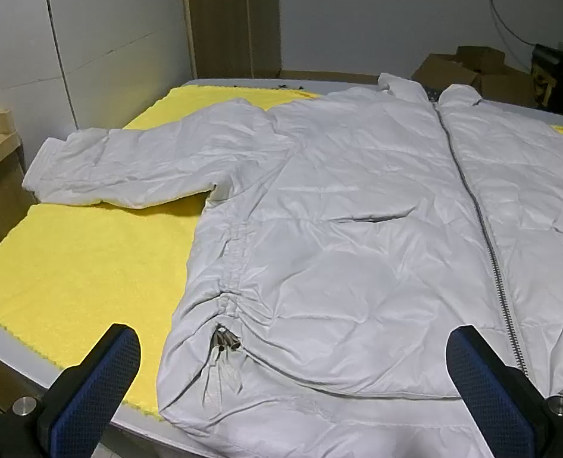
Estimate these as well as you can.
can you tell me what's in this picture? a pale puffer jacket with a front zipper is spread out on a yellow cloth on a table, with the gripper's two fingers at the bottom edges and a cardboard box in the back.
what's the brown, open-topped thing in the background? a cardboard box
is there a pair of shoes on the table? no, no shoes there
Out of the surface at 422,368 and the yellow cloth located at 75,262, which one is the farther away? the yellow cloth located at 75,262
